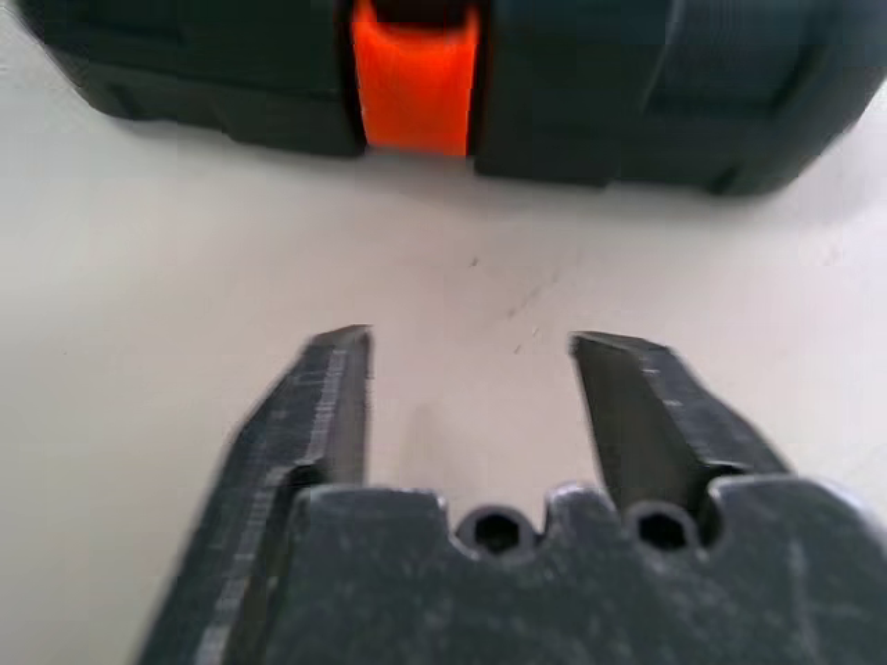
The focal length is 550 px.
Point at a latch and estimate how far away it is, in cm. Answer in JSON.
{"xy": [413, 78], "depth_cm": 12.2}
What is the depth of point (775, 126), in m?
0.127
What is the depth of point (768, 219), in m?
0.164
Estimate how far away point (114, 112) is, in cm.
16.3
